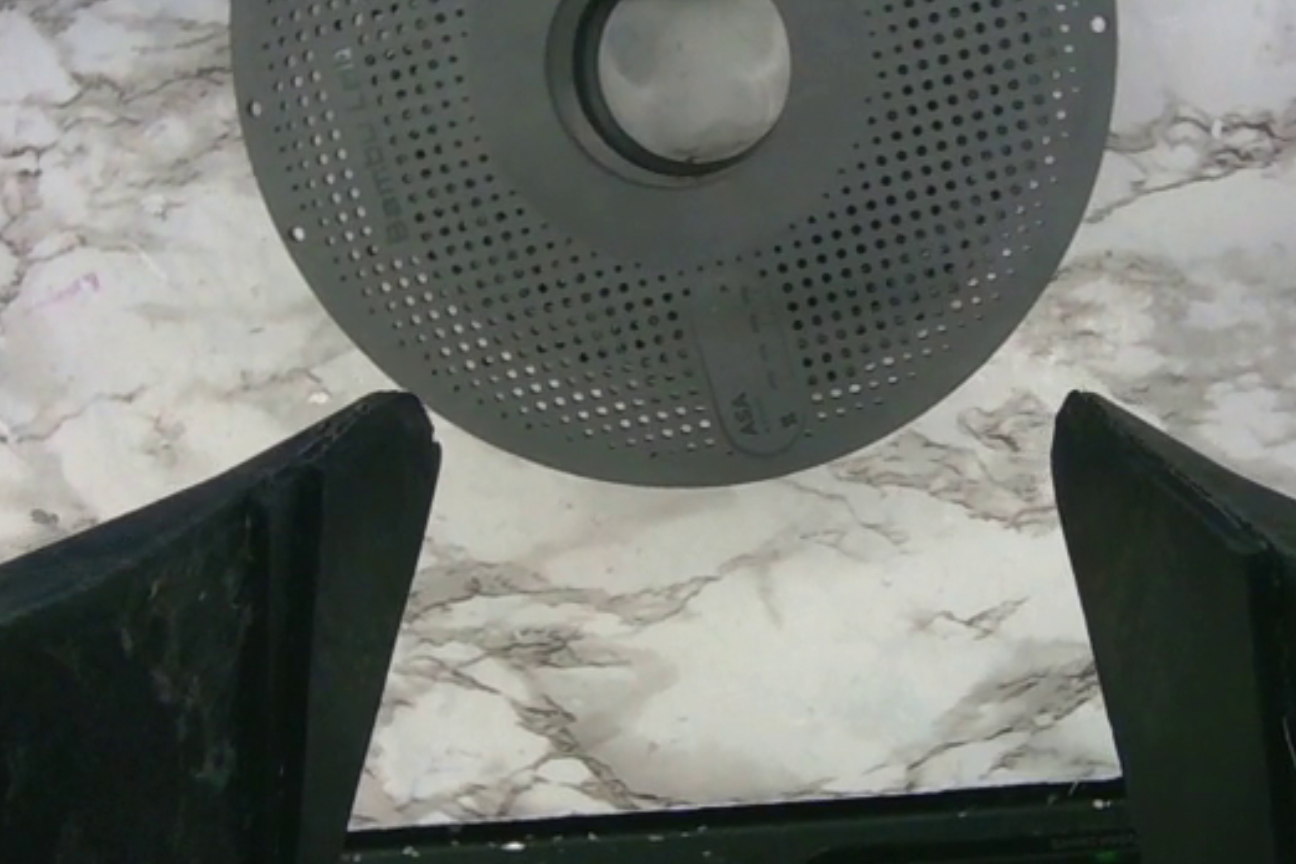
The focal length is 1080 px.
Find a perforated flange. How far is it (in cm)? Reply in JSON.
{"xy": [671, 326], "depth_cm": 25.2}
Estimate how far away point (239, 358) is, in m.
0.33
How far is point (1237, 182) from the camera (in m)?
0.31
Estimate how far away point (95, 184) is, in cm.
31.8
